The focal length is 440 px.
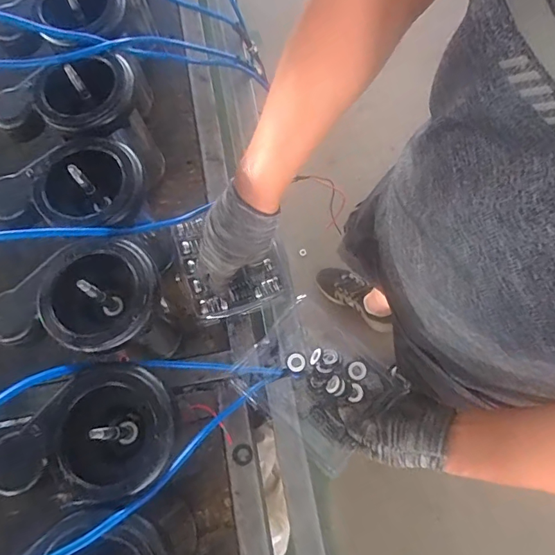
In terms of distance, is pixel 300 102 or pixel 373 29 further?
pixel 300 102

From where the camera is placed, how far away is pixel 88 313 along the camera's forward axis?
0.46 metres

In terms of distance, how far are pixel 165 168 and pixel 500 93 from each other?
530 mm

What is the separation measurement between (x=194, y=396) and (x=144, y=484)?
198 millimetres

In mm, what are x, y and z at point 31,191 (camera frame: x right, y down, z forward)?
(-266, -94, 472)

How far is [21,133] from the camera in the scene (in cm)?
54.4

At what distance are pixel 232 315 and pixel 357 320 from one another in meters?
0.98

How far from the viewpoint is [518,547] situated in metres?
1.74

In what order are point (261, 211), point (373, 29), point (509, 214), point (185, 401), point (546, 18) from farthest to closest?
1. point (185, 401)
2. point (261, 211)
3. point (373, 29)
4. point (509, 214)
5. point (546, 18)

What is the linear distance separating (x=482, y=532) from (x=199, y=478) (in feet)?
5.76

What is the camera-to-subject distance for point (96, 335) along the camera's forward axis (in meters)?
0.42

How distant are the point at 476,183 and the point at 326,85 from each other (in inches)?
7.55

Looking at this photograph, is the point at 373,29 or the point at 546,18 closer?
the point at 546,18

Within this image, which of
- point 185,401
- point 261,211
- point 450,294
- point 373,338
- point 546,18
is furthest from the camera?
point 373,338

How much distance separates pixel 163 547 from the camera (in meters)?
0.39

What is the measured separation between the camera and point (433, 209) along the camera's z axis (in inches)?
13.73

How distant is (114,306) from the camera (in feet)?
1.57

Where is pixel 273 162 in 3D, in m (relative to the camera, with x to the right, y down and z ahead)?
(-0.005, -0.124, 0.471)

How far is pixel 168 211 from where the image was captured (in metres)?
0.66

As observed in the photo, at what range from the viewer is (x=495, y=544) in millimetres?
1771

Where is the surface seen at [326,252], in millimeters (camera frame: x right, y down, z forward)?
(170, -88, 1507)

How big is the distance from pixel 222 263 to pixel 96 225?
14.3cm

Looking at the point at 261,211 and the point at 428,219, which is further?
the point at 261,211
